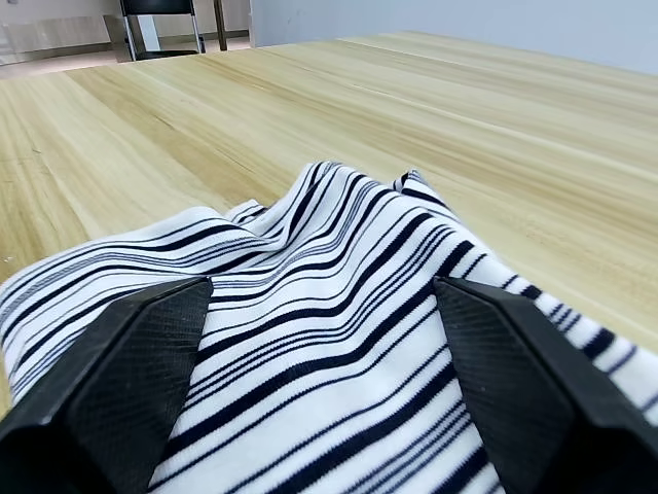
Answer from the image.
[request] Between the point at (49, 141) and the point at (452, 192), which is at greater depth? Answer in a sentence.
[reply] The point at (49, 141) lies farther out.
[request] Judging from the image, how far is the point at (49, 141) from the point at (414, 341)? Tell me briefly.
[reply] Just about 0.359 meters.
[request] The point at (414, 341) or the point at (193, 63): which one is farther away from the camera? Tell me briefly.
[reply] the point at (193, 63)
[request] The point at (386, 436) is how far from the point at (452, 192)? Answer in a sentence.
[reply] It's about 0.191 meters.
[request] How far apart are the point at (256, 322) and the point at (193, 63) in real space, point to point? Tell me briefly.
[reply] Around 0.576 meters, point to point.
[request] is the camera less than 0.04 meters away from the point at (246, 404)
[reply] nope
